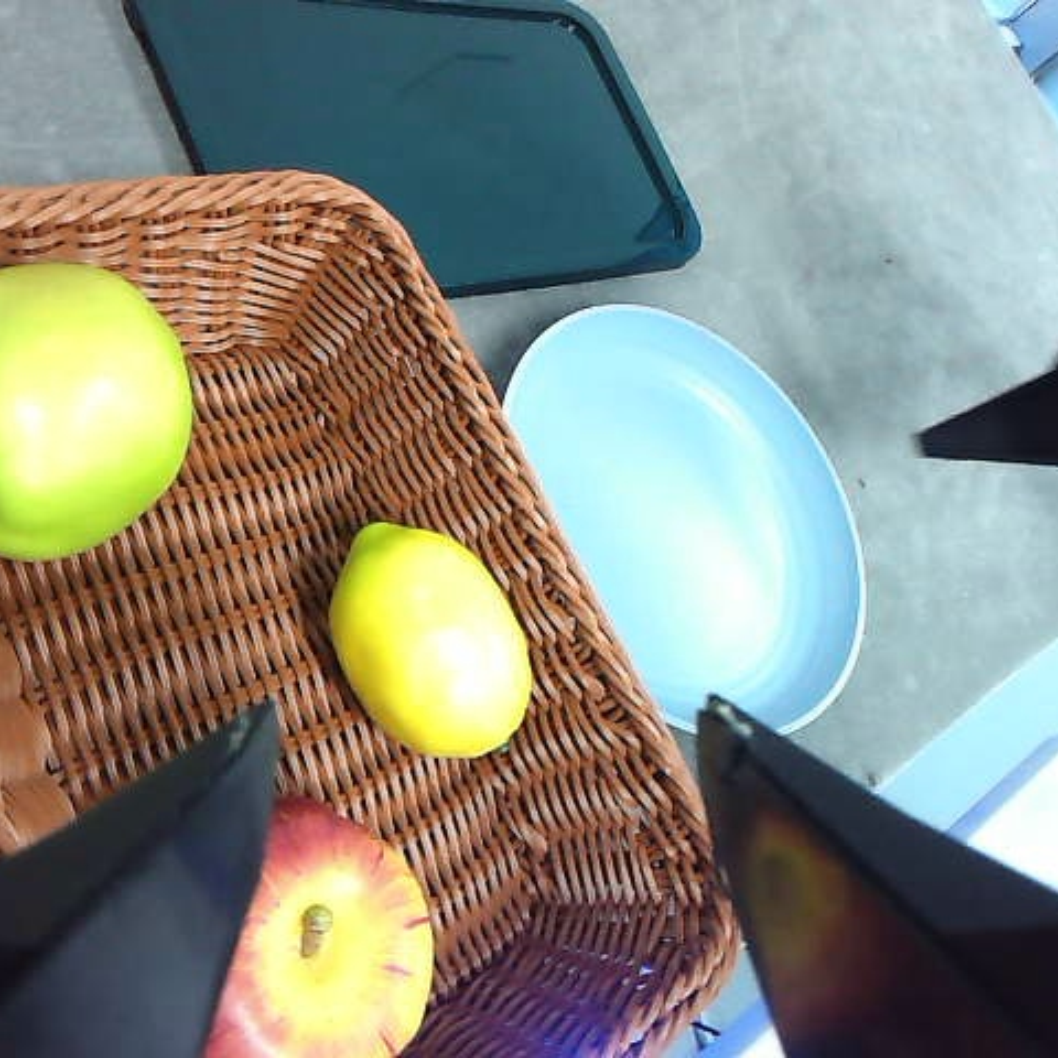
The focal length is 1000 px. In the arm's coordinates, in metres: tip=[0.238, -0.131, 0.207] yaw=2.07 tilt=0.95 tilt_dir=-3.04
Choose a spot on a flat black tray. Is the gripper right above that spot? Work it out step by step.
Flat black tray: pixel (406, 133)
Going straight down, the gripper lands at: (158, 916)
Error right in the picture ≈ 0.058 m
Error up in the picture ≈ 0.342 m
Picture right, in the arm's axes = (cos(yaw), sin(yaw)) = (cos(2.07), sin(2.07)) = (-0.479, 0.878)
Picture up, in the arm's axes = (-sin(yaw), cos(yaw)) = (-0.878, -0.479)
Move = error right × picture right + error up × picture up = 0.058 × (-0.479, 0.878) + 0.342 × (-0.878, -0.479) = (-0.328, -0.113) m
Goal = tip + move = (0.238, -0.131) + (-0.328, -0.113) = (-0.090, -0.244) m
Distance to move = √((-0.328)² + (-0.113)²) = 0.347 m
Lined up (within 0.02 m)? 0.347 ≥ 0.02, so no
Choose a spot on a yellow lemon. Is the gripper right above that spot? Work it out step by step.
Yellow lemon: pixel (430, 638)
Going straight down, the gripper lands at: (158, 916)
Error right in the picture ≈ 0.053 m
Error up in the picture ≈ 0.072 m
Picture right, in the arm's axes = (cos(yaw), sin(yaw)) = (cos(2.07), sin(2.07)) = (-0.479, 0.878)
Picture up, in the arm's axes = (-sin(yaw), cos(yaw)) = (-0.878, -0.479)
Move = error right × picture right + error up × picture up = 0.053 × (-0.479, 0.878) + 0.072 × (-0.878, -0.479) = (-0.089, 0.012) m
Goal = tip + move = (0.238, -0.131) + (-0.089, 0.012) = (0.149, -0.119) m
Distance to move = √((-0.089)² + 0.012²) = 0.090 m
Lined up (within 0.02 m)? 0.090 ≥ 0.02, so no
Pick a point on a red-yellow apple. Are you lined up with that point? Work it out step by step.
Red-yellow apple: pixel (322, 957)
Going straight down, the gripper lands at: (158, 916)
Error right in the picture ≈ 0.023 m
Error up in the picture ≈ -0.016 m
Picture right, in the arm's axes = (cos(yaw), sin(yaw)) = (cos(2.07), sin(2.07)) = (-0.479, 0.878)
Picture up, in the arm's axes = (-sin(yaw), cos(yaw)) = (-0.878, -0.479)
Move = error right × picture right + error up × picture up = 0.023 × (-0.479, 0.878) + (-0.016) × (-0.878, -0.479) = (0.003, 0.028) m
Goal = tip + move = (0.238, -0.131) + (0.003, 0.028) = (0.241, -0.103) m
Distance to move = √(0.003² + 0.028²) = 0.028 m
Lined up (within 0.02 m)? 0.028 ≥ 0.02, so no
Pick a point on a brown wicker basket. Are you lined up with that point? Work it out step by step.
Brown wicker basket: pixel (318, 419)
Going straight down, the gripper lands at: (158, 916)
Error right in the picture ≈ 0.029 m
Error up in the picture ≈ 0.174 m
Picture right, in the arm's axes = (cos(yaw), sin(yaw)) = (cos(2.07), sin(2.07)) = (-0.479, 0.878)
Picture up, in the arm's axes = (-sin(yaw), cos(yaw)) = (-0.878, -0.479)
Move = error right × picture right + error up × picture up = 0.029 × (-0.479, 0.878) + 0.174 × (-0.878, -0.479) = (-0.167, -0.058) m
Goal = tip + move = (0.238, -0.131) + (-0.167, -0.058) = (0.071, -0.189) m
Distance to move = √((-0.167)² + (-0.058)²) = 0.177 m
Lined up (within 0.02 m)? 0.177 ≥ 0.02, so no
